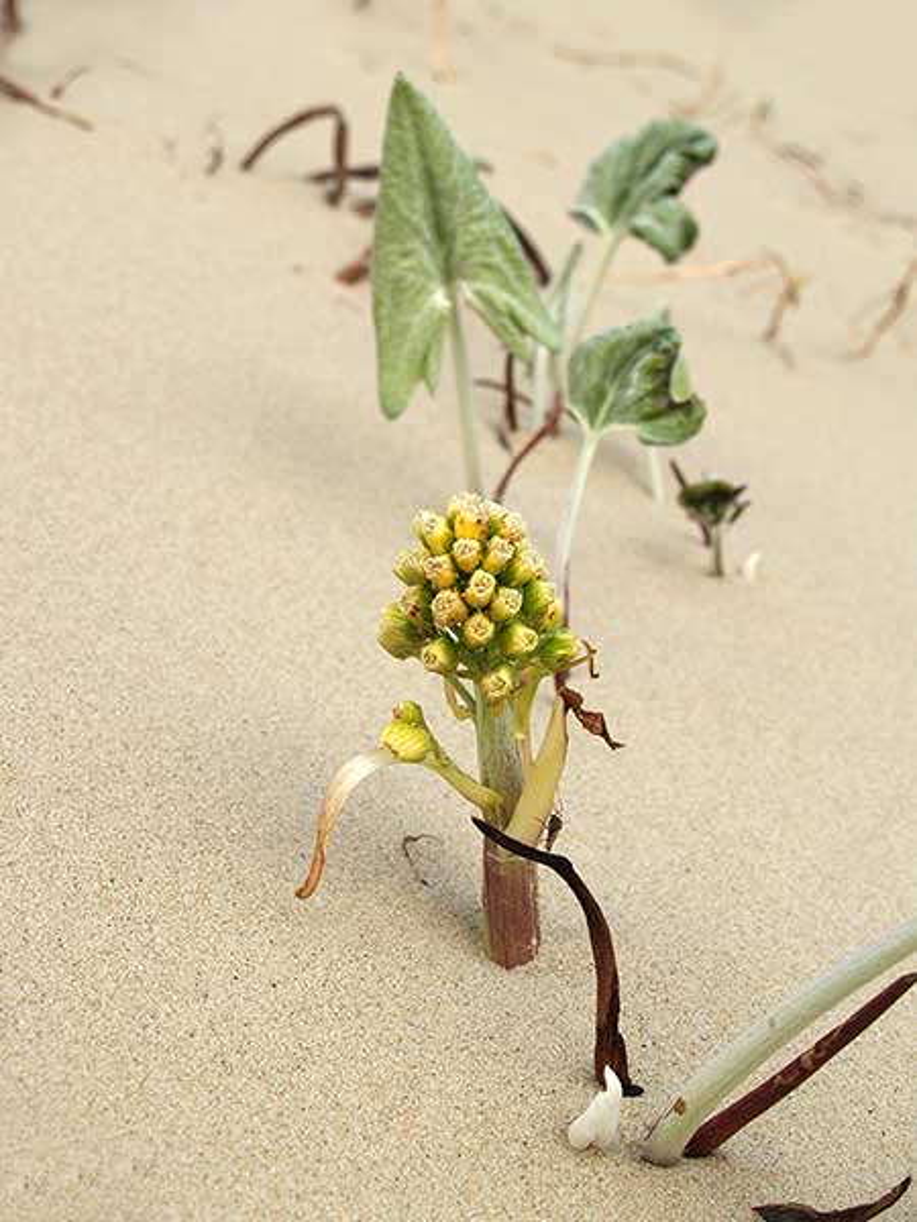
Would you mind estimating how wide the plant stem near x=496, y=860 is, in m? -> Approximately 0.010 metres
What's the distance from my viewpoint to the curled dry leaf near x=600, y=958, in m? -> Approximately 0.528 metres
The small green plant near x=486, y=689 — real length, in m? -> Approximately 0.099 metres
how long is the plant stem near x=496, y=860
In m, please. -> Approximately 0.058 metres
